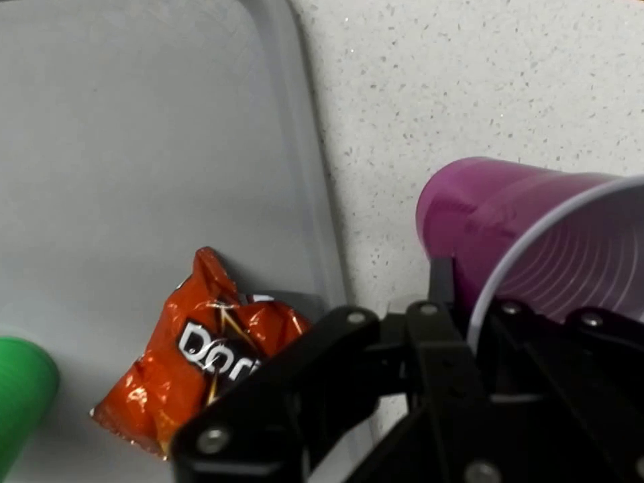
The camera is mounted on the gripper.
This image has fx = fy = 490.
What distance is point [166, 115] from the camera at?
10.8 inches
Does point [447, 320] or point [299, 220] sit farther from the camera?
point [299, 220]
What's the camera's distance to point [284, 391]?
3.9 inches
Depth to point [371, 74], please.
10.6 inches
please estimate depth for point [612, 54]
10.5 inches
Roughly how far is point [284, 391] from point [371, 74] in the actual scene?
8.4 inches
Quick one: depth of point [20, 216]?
11.6 inches
